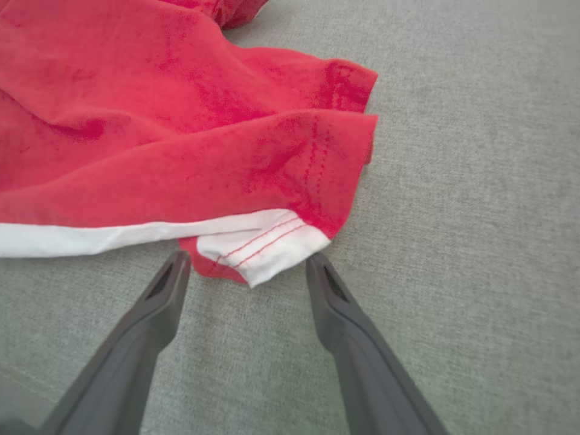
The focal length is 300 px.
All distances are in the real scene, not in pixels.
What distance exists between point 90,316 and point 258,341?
0.069m

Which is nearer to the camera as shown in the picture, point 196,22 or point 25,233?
point 25,233

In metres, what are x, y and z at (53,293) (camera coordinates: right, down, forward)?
(-0.100, 0.032, 0.113)

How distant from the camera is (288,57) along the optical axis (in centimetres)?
13.9

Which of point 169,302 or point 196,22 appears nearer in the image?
point 169,302

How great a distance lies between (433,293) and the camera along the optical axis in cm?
11.4

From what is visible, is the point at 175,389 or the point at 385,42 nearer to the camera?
the point at 175,389

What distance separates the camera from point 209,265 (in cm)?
10.9

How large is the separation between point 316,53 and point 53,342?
0.656 feet

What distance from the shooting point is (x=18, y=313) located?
0.363 feet

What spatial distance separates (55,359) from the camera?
10.5 cm

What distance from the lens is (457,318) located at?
110 millimetres

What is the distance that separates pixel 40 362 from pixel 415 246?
0.510 ft

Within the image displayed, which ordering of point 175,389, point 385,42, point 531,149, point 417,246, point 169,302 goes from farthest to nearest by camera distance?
point 385,42
point 531,149
point 417,246
point 175,389
point 169,302

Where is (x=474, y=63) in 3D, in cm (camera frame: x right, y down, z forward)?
(10.1, -8.5, 17.4)

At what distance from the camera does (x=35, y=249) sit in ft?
0.353

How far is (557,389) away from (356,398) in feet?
0.258

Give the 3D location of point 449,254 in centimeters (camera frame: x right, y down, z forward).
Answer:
(5.9, 1.4, 12.0)

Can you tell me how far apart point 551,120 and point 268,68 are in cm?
13.6

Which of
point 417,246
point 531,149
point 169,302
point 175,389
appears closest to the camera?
point 169,302

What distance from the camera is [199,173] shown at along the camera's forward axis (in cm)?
10.1

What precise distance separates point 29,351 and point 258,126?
0.421ft

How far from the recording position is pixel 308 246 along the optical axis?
105 mm
